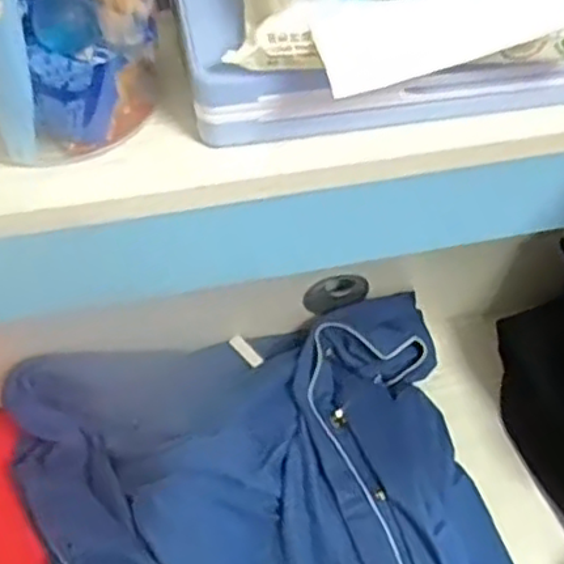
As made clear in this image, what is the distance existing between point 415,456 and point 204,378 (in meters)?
0.221

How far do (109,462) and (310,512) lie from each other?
0.634 feet

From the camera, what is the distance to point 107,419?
30.13 inches

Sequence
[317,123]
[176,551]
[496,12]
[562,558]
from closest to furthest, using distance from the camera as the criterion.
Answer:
[496,12] < [317,123] < [176,551] < [562,558]

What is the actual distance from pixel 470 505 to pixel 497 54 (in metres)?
0.507

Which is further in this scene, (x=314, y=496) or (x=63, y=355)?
(x=63, y=355)

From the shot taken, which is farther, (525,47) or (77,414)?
(77,414)

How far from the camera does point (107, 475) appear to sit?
724 mm

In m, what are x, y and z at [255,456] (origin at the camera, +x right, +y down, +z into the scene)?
(-0.023, 0.157, 0.717)

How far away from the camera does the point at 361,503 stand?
688 millimetres

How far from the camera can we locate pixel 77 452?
29.09 inches

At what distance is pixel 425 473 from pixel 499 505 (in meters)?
0.116

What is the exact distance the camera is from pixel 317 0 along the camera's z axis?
0.292m

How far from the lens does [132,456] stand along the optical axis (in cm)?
74.7

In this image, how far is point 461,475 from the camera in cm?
73.4

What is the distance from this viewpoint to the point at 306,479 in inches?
27.67

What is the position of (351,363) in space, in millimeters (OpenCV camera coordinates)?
(70, 82, 794)

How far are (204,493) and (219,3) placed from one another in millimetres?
457

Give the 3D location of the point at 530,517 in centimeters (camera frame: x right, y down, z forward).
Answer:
(24.0, 22.8, 75.1)

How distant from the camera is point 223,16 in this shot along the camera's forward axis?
1.095 ft

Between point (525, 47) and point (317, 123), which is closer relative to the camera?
point (525, 47)

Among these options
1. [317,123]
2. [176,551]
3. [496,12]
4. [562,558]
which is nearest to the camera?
[496,12]

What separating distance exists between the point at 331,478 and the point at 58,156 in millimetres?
453
